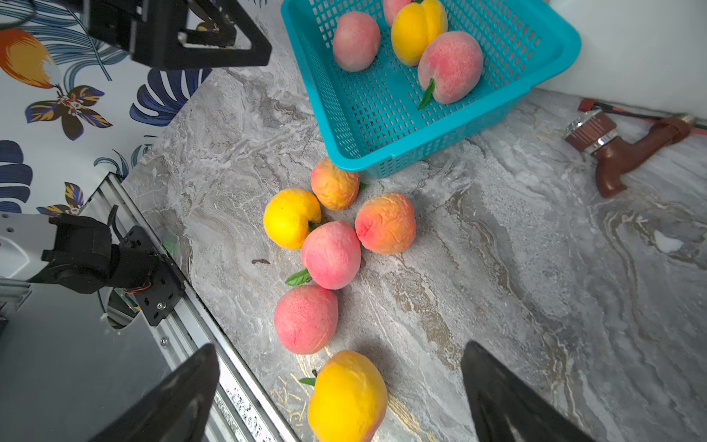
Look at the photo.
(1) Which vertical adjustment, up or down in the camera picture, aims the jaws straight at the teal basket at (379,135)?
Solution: up
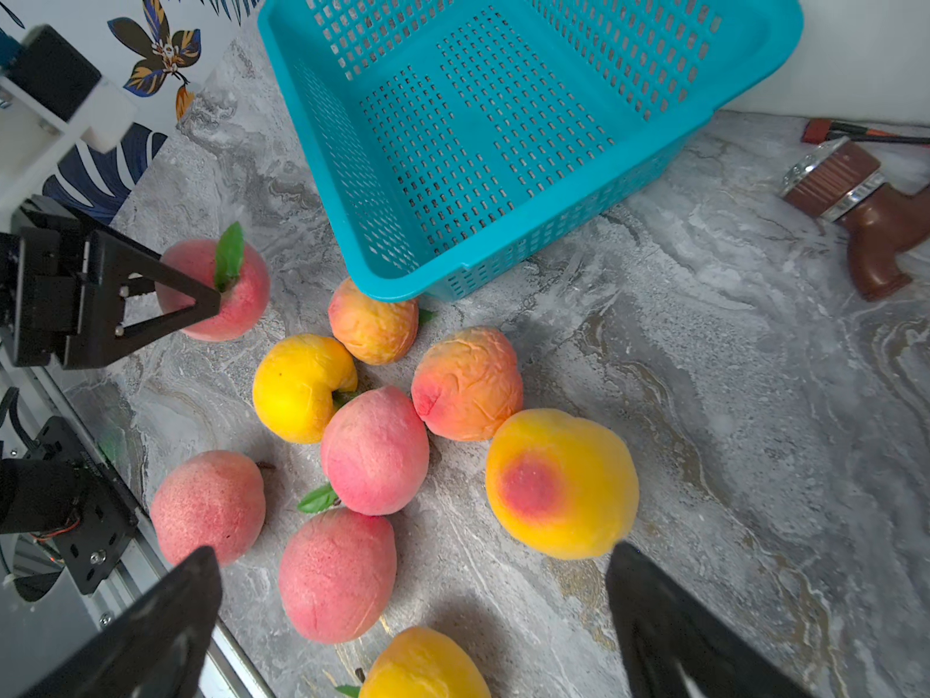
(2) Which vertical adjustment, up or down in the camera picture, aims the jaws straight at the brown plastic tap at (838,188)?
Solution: up
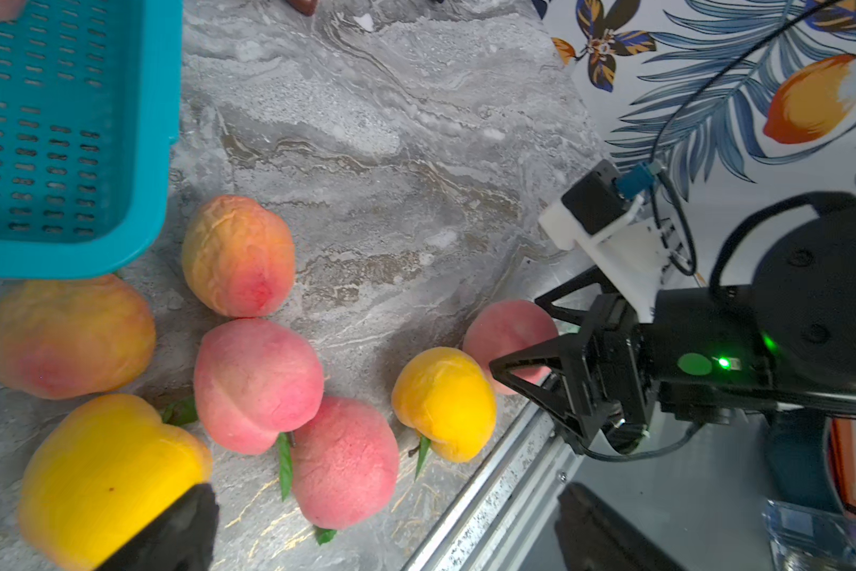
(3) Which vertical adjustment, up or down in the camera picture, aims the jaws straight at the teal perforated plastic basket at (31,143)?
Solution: up
